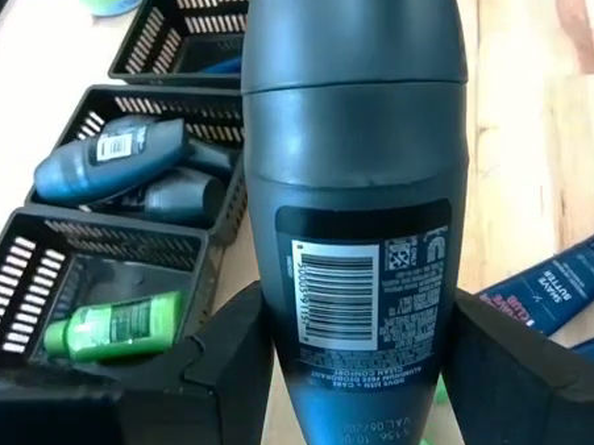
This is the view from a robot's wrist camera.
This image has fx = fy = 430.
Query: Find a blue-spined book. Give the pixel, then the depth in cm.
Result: not found
Query: What is the direct line distance between pixel <281, 55> and pixel <510, 411>, in cm? Roughly is fine.
Result: 7cm
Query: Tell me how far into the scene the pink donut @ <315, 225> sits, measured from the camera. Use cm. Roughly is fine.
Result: no pink donut in view
